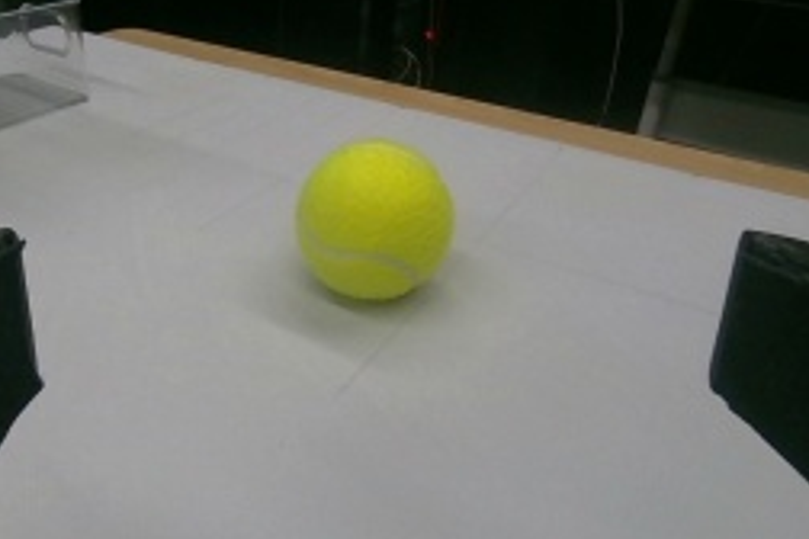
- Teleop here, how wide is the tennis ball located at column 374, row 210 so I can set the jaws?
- 6.1 cm or so.
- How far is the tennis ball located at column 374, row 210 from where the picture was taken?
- It's about 26.4 cm away.
